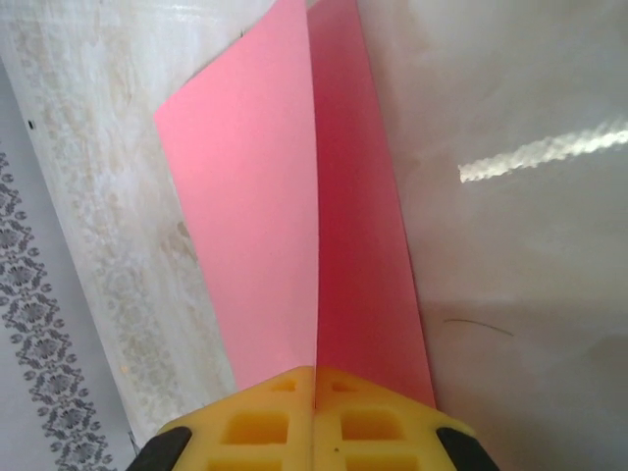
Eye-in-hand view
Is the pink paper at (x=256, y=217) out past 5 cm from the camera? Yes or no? Yes.
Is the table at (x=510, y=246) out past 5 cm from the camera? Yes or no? Yes.
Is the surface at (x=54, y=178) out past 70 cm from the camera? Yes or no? No.
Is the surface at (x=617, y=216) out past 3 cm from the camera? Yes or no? Yes.
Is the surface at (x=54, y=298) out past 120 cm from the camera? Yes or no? No.
